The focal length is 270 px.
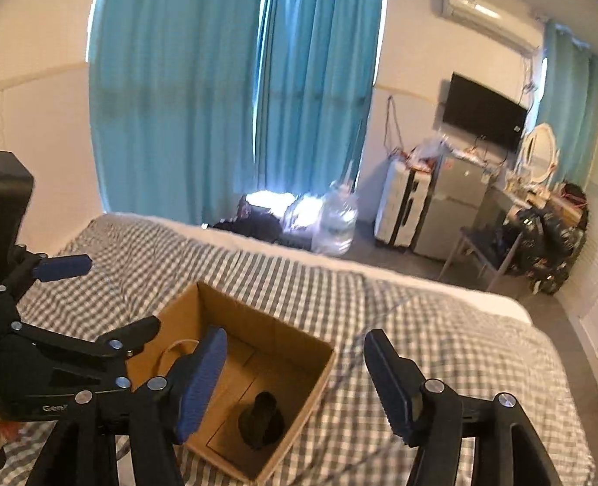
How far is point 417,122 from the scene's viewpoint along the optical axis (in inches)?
71.05

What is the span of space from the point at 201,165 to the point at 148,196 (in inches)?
18.53

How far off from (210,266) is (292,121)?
6.255 ft

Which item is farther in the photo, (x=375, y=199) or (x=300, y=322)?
(x=375, y=199)

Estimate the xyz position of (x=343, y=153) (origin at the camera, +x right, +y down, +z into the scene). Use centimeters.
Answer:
(37.4, -76.1, 216.8)

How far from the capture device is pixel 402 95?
1.743 meters

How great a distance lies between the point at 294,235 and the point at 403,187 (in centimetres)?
84.4

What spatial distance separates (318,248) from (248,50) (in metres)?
1.618

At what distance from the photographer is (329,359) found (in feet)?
0.915

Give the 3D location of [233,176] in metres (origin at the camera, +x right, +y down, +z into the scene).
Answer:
(-0.495, -0.505, 1.956)

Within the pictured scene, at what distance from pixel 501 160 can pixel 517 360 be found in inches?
83.38

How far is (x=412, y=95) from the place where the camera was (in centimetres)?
171.9

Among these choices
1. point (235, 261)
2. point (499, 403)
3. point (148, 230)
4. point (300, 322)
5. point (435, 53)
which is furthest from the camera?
point (435, 53)

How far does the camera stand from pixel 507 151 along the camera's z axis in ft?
5.345

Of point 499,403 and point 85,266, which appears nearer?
point 499,403

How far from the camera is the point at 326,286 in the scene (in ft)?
1.701

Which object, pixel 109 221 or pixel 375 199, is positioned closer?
pixel 109 221

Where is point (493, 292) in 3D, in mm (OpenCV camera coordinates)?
(1121, 263, 1225)

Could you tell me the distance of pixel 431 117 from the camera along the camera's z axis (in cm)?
174.5

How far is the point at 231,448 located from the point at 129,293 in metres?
0.356

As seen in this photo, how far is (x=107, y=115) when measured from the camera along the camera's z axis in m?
0.743

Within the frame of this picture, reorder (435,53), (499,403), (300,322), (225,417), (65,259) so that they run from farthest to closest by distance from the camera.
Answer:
1. (435,53)
2. (300,322)
3. (225,417)
4. (65,259)
5. (499,403)

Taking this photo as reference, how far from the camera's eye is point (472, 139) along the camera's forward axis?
5.575 feet
